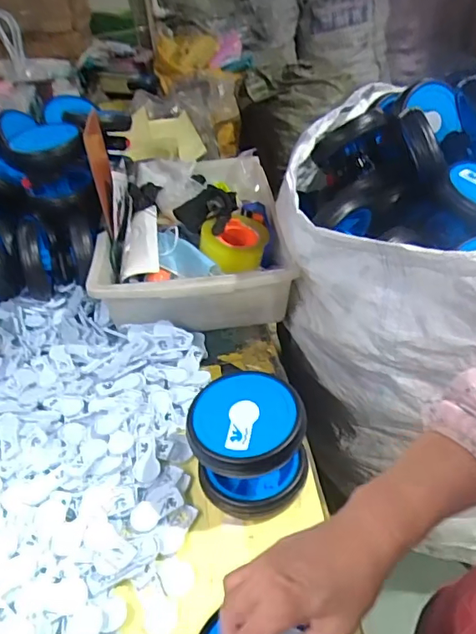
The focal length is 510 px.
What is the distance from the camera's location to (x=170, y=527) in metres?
0.59

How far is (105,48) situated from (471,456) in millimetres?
2469

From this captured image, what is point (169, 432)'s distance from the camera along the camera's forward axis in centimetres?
68.7

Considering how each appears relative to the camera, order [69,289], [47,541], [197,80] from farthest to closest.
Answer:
1. [197,80]
2. [69,289]
3. [47,541]

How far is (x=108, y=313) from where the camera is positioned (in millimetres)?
870

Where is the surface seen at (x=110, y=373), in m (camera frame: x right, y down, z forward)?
(-0.192, 0.085, 0.766)

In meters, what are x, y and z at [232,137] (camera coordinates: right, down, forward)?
(-0.025, -0.833, 2.347)

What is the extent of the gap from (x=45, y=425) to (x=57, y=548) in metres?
0.18

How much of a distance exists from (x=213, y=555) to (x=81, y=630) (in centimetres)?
15.1

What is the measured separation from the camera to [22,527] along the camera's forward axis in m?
0.58

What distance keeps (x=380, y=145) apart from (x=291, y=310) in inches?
12.82

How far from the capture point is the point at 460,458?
0.37 meters

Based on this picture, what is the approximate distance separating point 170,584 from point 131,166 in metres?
0.81

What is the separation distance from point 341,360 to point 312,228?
277mm

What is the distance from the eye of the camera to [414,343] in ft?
2.12

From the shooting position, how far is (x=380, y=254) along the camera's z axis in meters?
0.61

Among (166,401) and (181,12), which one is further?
(181,12)

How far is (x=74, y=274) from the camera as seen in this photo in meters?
0.90

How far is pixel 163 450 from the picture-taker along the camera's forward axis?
26.14 inches

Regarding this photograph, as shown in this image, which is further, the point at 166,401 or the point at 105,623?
the point at 166,401

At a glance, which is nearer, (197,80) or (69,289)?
(69,289)

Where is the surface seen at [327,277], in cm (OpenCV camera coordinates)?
(12.3, -5.4, 69.3)

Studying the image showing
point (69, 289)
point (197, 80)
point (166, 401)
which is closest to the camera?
point (166, 401)
